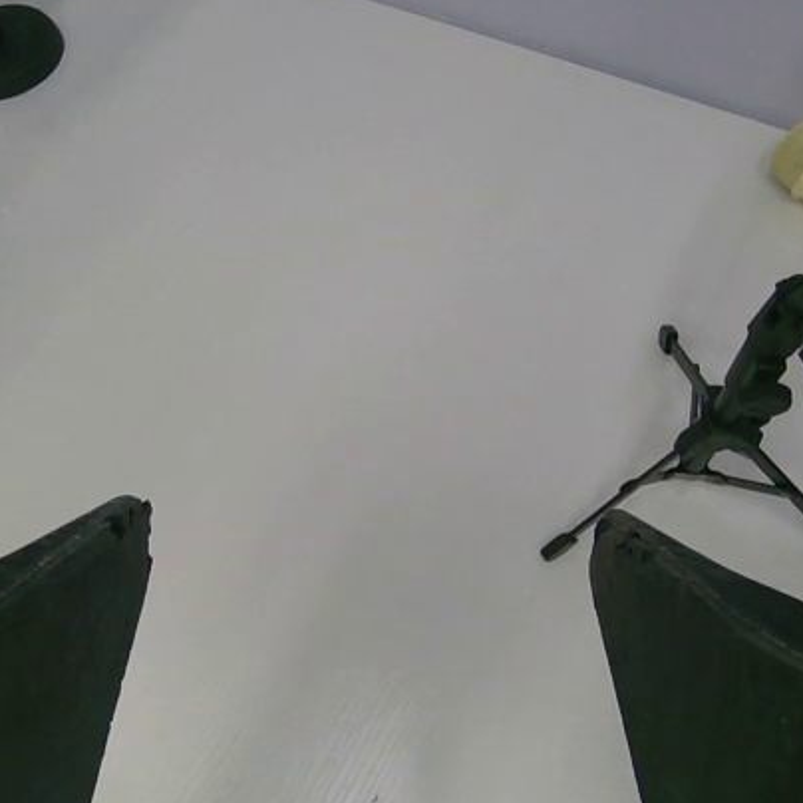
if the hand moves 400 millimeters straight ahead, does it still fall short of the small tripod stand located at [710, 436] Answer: No
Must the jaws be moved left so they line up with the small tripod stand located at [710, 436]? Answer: No
